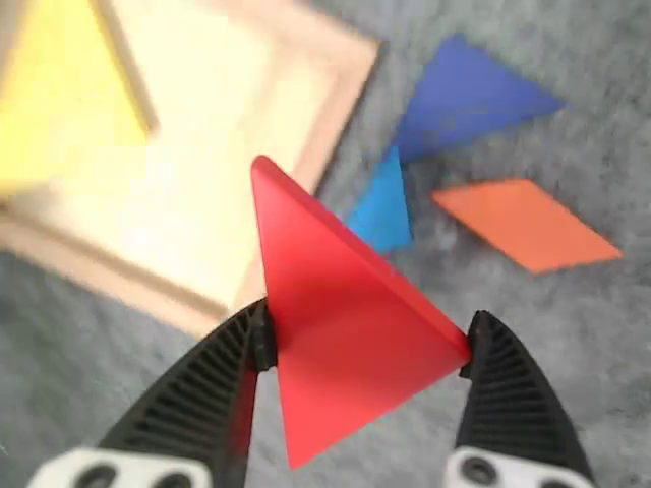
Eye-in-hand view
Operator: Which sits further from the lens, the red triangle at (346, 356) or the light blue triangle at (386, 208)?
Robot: light blue triangle
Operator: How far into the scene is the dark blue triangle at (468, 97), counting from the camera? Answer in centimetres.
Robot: 15.9
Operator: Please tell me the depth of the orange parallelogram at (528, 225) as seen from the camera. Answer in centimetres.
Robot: 16.7
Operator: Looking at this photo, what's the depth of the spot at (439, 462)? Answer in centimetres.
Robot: 19.8
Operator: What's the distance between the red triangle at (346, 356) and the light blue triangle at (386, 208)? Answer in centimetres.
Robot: 6.6
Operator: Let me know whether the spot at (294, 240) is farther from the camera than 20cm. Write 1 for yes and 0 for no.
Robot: 0
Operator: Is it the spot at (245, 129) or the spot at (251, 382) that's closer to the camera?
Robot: spot at (251, 382)
